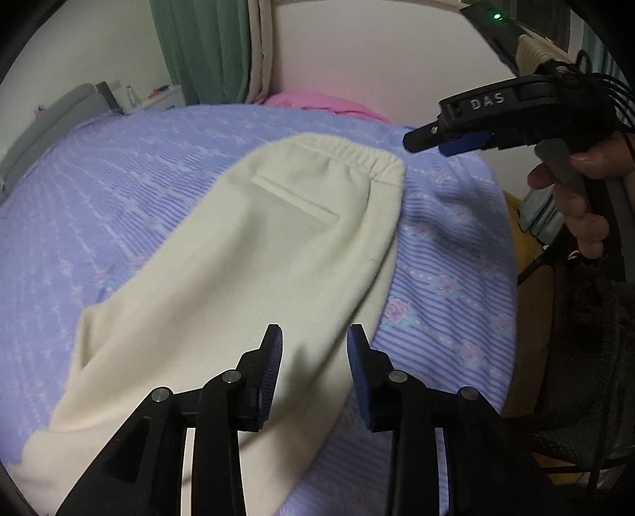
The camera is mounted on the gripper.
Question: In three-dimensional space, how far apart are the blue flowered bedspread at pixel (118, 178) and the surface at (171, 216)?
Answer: Around 9.9 in

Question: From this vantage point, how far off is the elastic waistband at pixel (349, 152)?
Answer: Around 10.6 in

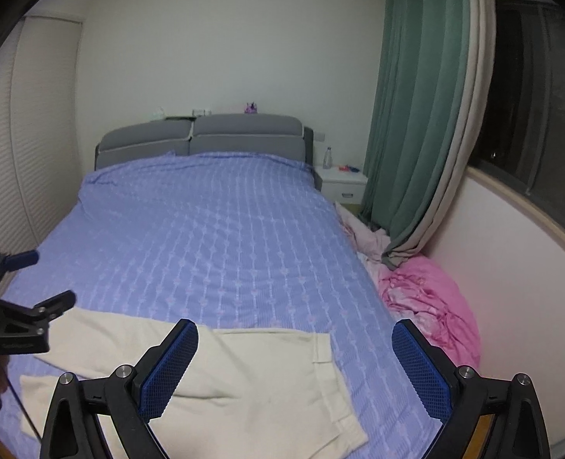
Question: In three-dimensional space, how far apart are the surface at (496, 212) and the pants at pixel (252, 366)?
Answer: Around 52.2 in

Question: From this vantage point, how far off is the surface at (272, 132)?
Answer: Around 71.6 in

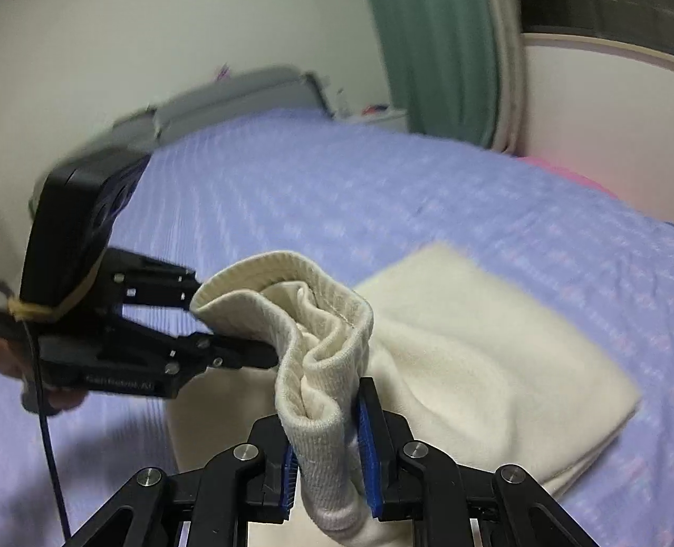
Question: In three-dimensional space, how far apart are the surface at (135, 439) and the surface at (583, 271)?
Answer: Around 17.2 in

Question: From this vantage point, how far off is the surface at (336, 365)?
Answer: Around 3.6 in

